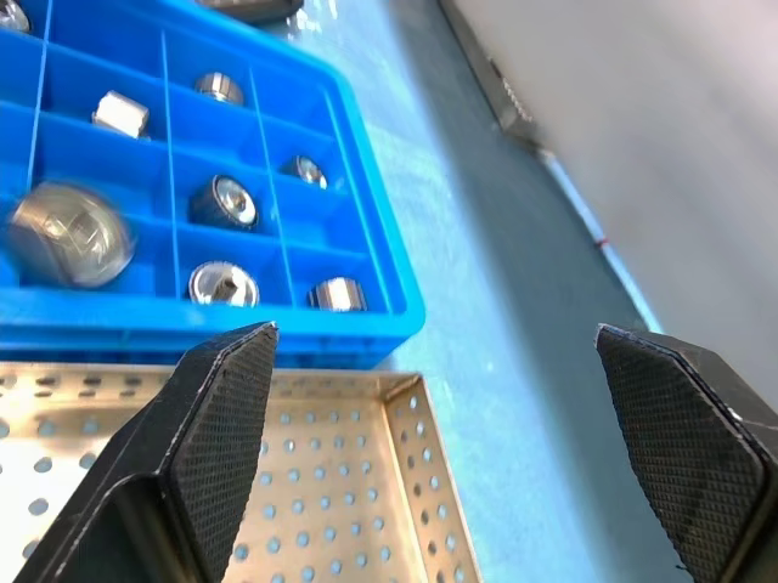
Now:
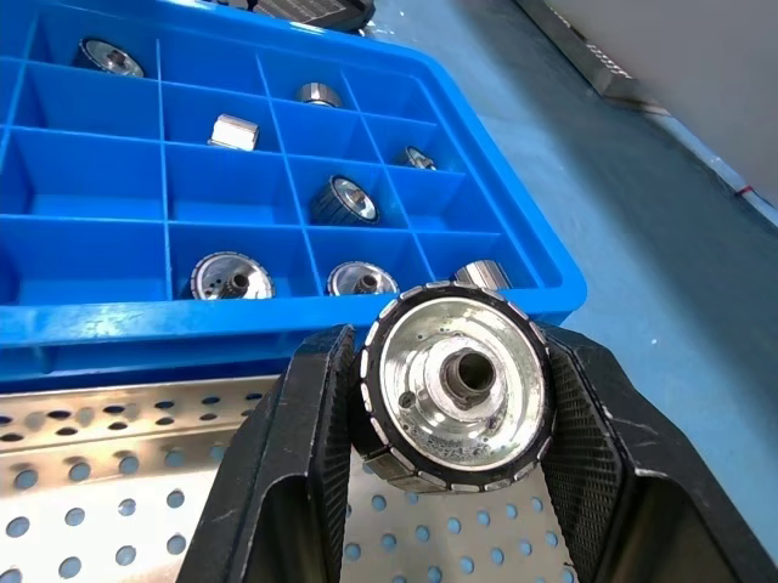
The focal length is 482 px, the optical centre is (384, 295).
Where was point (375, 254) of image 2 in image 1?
[243, 258]
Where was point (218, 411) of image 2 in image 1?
[53, 390]
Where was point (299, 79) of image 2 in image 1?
[203, 67]
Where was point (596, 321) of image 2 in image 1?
[445, 341]
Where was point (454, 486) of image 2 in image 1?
moved
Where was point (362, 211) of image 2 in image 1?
[240, 215]
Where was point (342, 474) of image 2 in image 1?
on the gripper
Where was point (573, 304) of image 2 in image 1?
[409, 331]
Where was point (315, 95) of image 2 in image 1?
[216, 87]
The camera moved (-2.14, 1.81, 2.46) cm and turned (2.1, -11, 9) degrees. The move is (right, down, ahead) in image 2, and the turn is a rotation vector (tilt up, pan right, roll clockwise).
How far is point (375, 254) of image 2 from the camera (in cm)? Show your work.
In image 1: (243, 258)
Lens distortion: small
Without the rotation = (243, 258) rotated by (-2.1, 11, -9) degrees = (337, 291)
Parallax in x = 337 - 375 = -38 px
Pixels from centre = 337 - 384 = -47 px
Depth = (focal length · move right - pixels from centre · move ahead) / parallax = (482 · (-2.14) - (-47) · 2.46) / (-38) = (-1031.48 - (-115.62)) / (-38) = -915.86 / (-38) = 24.1 cm
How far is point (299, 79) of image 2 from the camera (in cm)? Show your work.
In image 1: (203, 67)
Lens distortion: small
Without the rotation = (203, 67) rotated by (-2.1, 11, -9) degrees = (275, 122)
Parallax in y = 122 - 79 = 43 px
Pixels from centre = 122 - 295 = -173 px
Depth = (focal length · move down - pixels from centre · move ahead) / parallax = (482 · 1.81 - (-173) · 2.46) / 43 = (872.42 - (-425.58)) / 43 = 1298 / 43 = 30.2 cm
